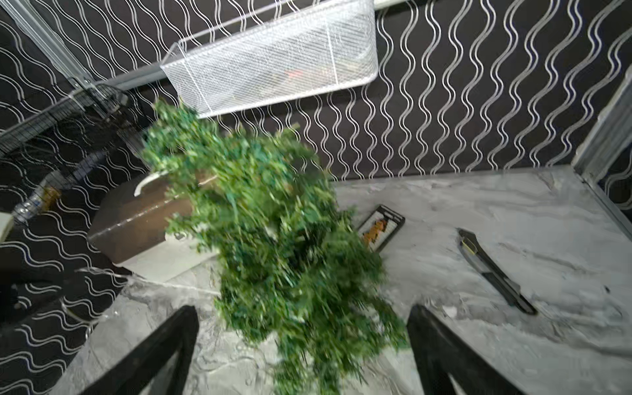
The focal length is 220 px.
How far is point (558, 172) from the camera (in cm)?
50.0
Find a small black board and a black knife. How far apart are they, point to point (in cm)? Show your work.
Small black board: at (381, 227), depth ≈ 50.8 cm
Black knife: at (492, 270), depth ≈ 39.4 cm
Offset in the image plane ≈ 17.0 cm
Depth offset = 50.8 - 39.4 = 11.4 cm
Distance = √(offset in the image plane² + depth offset²) = √(17.0² + 11.4²) = 20.5 cm
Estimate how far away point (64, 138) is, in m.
0.576
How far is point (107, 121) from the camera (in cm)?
56.1
